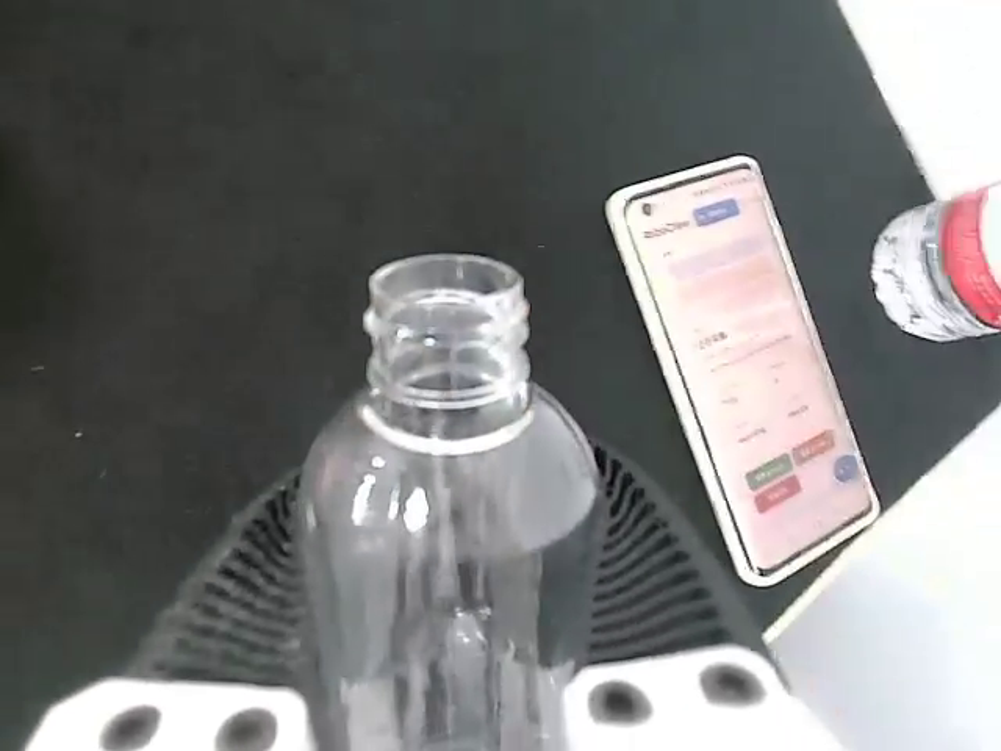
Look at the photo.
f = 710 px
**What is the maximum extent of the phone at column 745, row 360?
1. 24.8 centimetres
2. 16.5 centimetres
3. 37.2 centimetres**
2

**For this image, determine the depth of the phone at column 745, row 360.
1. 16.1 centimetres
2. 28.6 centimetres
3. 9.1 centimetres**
2

